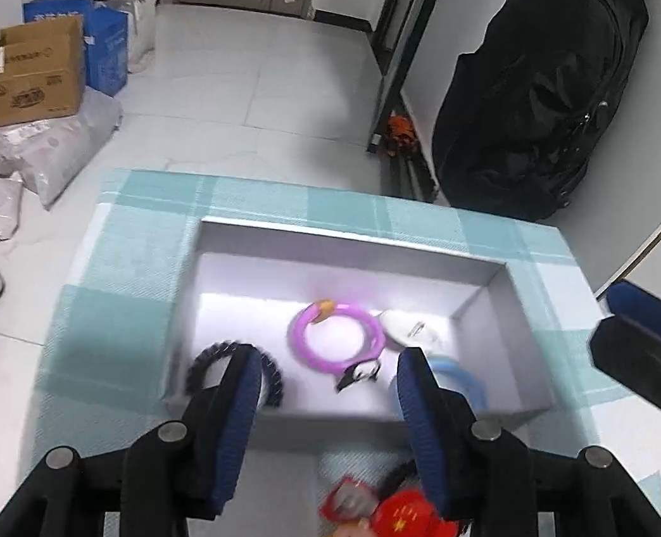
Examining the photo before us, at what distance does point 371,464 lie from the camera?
0.188m

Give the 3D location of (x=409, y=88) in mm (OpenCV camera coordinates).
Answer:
(289, -657, 1300)

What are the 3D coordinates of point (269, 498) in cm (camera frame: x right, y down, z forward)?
(-2.9, 11.1, 16.4)

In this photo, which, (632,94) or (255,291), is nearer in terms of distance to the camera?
(255,291)

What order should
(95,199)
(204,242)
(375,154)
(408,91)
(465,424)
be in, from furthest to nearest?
(408,91)
(375,154)
(95,199)
(204,242)
(465,424)

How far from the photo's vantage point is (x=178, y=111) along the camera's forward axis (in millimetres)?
1086

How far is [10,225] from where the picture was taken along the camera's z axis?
2.111ft

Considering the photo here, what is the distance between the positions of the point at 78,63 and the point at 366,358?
3.249 feet

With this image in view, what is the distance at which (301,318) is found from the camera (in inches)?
8.58

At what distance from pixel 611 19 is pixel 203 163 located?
0.933 meters

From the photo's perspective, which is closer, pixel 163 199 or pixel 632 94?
pixel 163 199

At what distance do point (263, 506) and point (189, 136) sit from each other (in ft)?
3.439

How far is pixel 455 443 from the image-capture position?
0.245 feet

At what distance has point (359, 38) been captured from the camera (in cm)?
197.0

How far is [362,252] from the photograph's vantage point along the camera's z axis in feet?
0.694

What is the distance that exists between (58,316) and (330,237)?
0.166 meters

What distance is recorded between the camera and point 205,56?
1381 millimetres
